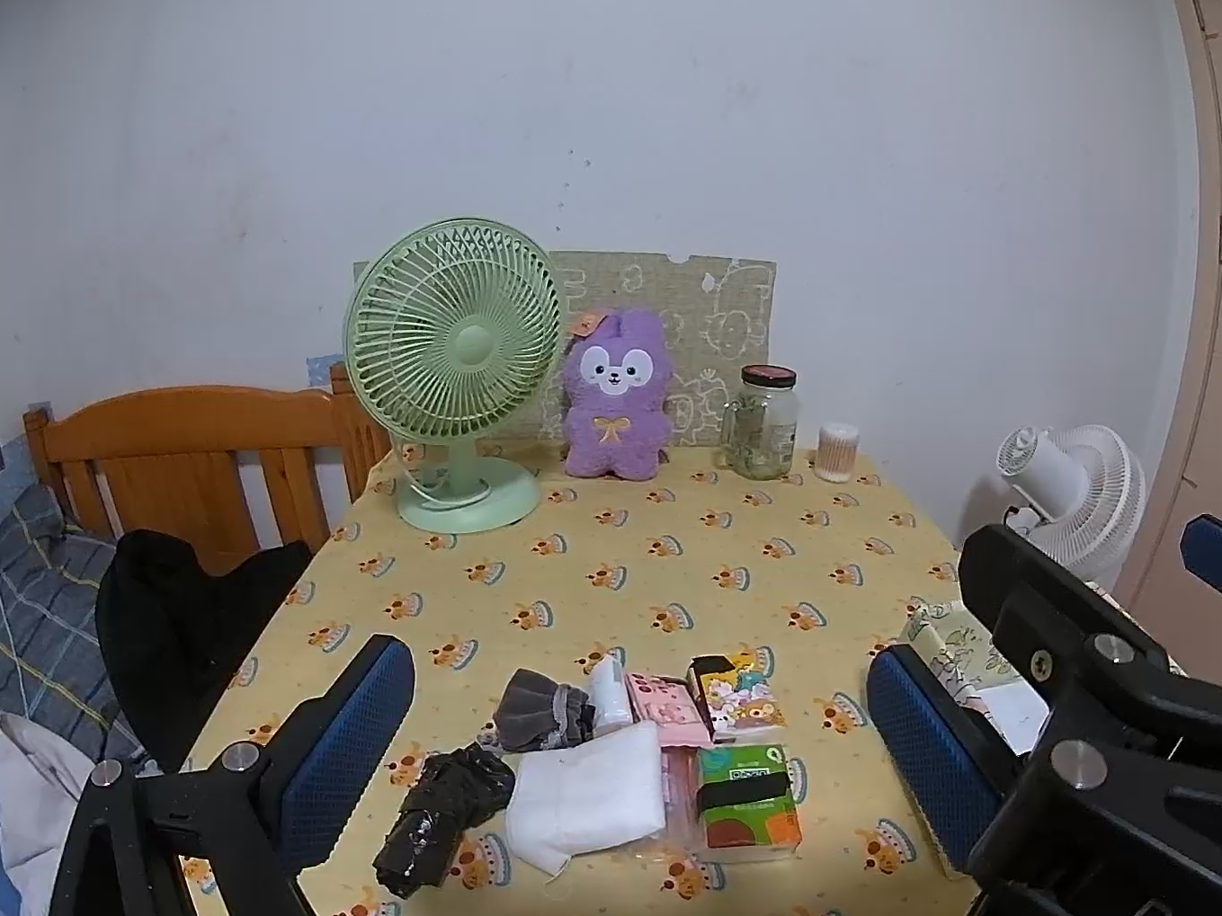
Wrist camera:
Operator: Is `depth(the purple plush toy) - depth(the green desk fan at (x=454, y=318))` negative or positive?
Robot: positive
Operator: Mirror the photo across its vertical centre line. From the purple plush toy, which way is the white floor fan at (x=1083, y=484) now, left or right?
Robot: left
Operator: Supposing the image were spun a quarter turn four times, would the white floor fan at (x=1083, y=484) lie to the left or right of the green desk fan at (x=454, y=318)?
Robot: right
